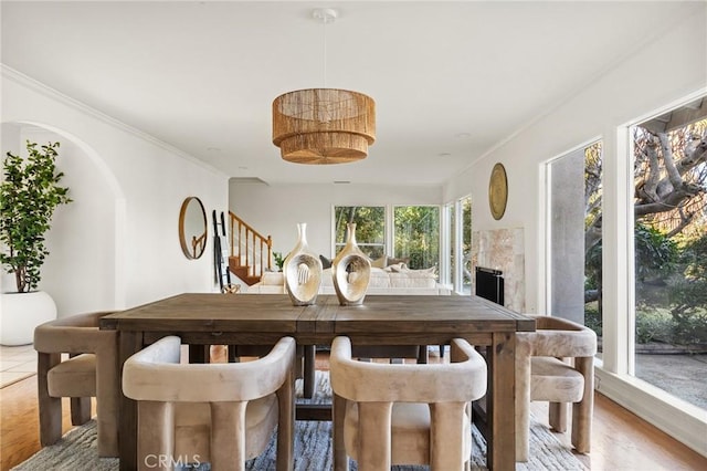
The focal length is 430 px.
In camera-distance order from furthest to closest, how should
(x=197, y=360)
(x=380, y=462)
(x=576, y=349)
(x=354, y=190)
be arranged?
(x=354, y=190) > (x=197, y=360) > (x=576, y=349) > (x=380, y=462)

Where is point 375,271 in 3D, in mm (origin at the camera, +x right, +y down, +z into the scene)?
(276, 460, 5453)

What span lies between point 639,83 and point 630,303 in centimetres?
151

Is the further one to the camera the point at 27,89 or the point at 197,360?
the point at 27,89

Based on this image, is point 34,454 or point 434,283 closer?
point 34,454

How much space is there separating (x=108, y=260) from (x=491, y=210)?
16.5 feet

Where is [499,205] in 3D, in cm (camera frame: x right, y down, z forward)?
(191, -40, 554)

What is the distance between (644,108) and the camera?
2.79 m

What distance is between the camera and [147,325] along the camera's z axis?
2014mm

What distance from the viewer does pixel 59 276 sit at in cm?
535

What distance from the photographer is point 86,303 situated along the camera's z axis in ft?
17.5

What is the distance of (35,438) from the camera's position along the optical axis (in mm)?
2496

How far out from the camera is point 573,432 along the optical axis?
7.68ft

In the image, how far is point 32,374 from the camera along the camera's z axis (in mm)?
3746

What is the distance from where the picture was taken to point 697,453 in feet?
7.50

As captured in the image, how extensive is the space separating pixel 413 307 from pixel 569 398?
0.93 meters

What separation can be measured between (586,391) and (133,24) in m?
3.30

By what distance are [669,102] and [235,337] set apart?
2.85 meters

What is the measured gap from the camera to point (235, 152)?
6199 mm

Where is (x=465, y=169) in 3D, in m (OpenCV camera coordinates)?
(1.98, -1.16, 7.50)

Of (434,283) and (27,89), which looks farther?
(434,283)

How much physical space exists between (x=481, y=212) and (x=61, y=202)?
5.60 metres

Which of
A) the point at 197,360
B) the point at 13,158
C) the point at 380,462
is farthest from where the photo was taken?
the point at 13,158
